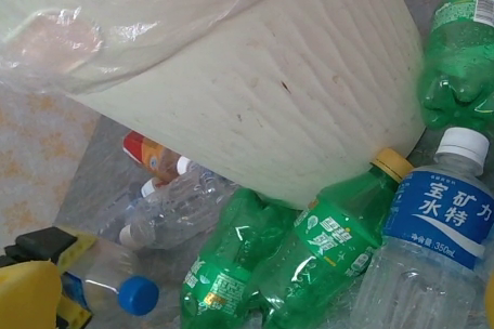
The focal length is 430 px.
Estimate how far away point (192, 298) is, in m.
0.34
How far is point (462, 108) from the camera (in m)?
0.29
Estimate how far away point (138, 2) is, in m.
0.18
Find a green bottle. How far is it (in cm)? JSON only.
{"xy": [329, 246], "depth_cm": 29.3}
